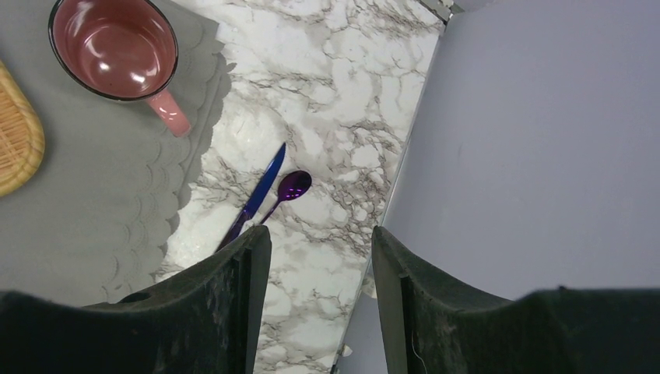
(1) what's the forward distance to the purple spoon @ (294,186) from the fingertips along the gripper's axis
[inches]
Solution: 9.0in from the fingertips.
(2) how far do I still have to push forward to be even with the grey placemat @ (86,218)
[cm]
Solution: Close to 13.3cm.
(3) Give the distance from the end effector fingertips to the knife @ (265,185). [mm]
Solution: I estimate 339mm.
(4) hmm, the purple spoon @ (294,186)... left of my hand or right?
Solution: It's left for the purple spoon @ (294,186).
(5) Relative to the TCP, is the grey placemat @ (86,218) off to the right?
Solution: no
